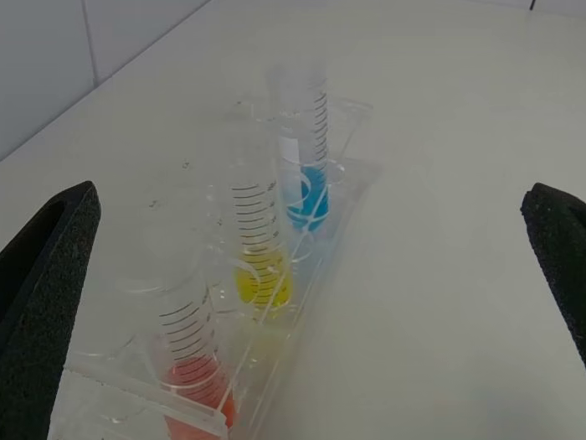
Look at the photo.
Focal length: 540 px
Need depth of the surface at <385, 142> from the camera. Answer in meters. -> 0.458 meters.
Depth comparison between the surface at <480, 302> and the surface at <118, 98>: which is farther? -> The surface at <118, 98>.
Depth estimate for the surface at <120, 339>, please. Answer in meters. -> 0.294 meters.
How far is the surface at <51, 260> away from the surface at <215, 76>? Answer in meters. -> 0.456 meters.
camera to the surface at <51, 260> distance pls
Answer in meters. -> 0.091 meters.
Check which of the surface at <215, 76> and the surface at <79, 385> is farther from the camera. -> The surface at <215, 76>.
